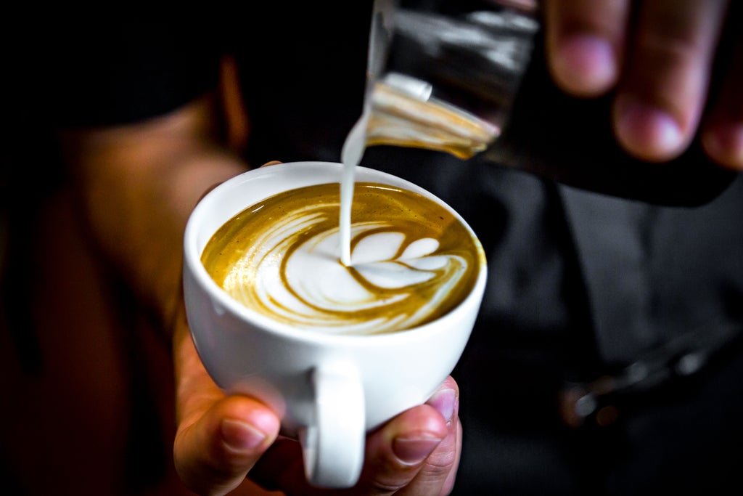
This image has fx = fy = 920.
Depth of the cup handle from the viewer (m)?
=> Looking through the camera, the cup handle is about 0.270 meters away.
What's the minimum gripper opening that fits around the white ceramic cup (m)?
=> Side to side, the width of the white ceramic cup is about 0.088 meters.
The cup rim — how long is it (m)?
=> End to end, the cup rim spans about 0.096 meters.
The cup rim at [284, 328] is how far from the white ceramic cup at [306, 359] (m)?
=> The white ceramic cup at [306, 359] and the cup rim at [284, 328] sit about 0.011 meters from each other.
